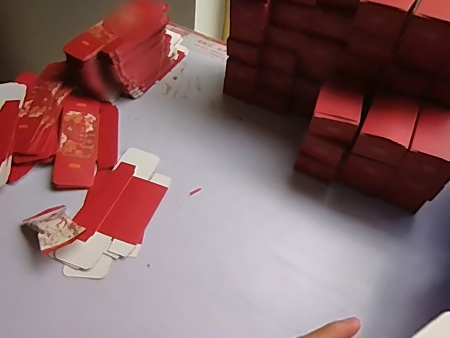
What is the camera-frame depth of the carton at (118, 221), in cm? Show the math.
Edges: (155, 154), (68, 276)
Actual size across the line of sight ≈ 18.1 cm
Size in pixels = √((155 − 68)² + (276 − 154)²) = 150 px
Focal length ≈ 370 px
Distance = focal length × actual size ÷ size in pixels = 370 × 18.1 ÷ 150 = 44.6 cm
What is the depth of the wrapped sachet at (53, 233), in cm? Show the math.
Edges: (44, 254), (82, 226)
Actual size across the line of sight ≈ 5.3 cm
Size in pixels = √((82 − 44)² + (254 − 226)²) = 47 px
Distance = focal length × actual size ÷ size in pixels = 370 × 5.3 ÷ 47 = 41.7 cm
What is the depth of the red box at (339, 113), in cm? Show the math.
Edges: (345, 88), (330, 138)
Actual size across the line of sight ≈ 6.3 cm
Size in pixels = √((345 − 330)² + (138 − 88)²) = 52 px
Distance = focal length × actual size ÷ size in pixels = 370 × 6.3 ÷ 52 = 44.8 cm
